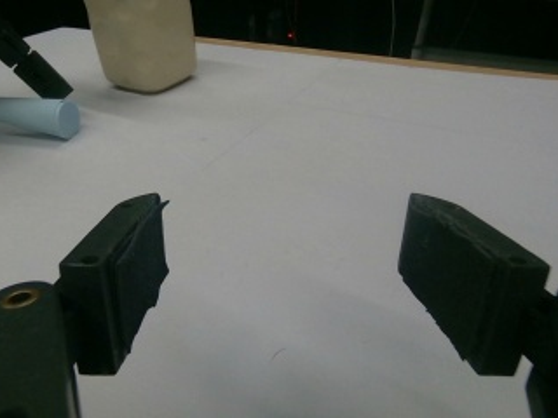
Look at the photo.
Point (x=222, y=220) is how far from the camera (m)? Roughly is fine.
0.22 m
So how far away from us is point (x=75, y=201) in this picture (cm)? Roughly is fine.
23 cm
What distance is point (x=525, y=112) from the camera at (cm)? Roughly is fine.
33 cm
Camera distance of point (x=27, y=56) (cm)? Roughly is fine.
28 cm
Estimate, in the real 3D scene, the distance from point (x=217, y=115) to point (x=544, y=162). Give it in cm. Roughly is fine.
25 cm
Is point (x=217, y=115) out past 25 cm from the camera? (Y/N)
Y
